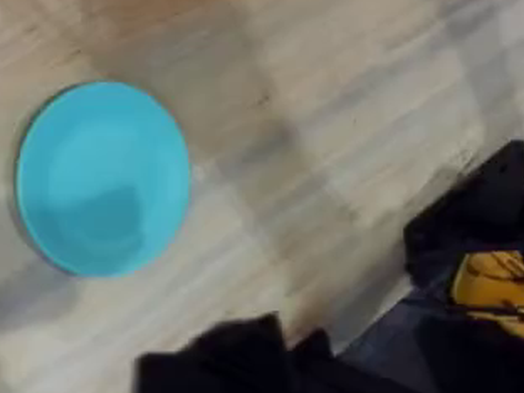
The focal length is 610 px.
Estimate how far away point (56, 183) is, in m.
0.35
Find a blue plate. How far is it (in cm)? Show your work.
Pixel: (104, 151)
Opposite edges: (103, 83), (103, 274)
Apparent size = 274 - 83 = 191 px
Physical size ≈ 11.3 cm
Distance from the camera = focal length * physical size / apparent size = 610 * 11.3 / 191 = 36.1 cm
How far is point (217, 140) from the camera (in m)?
0.42
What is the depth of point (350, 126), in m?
0.49
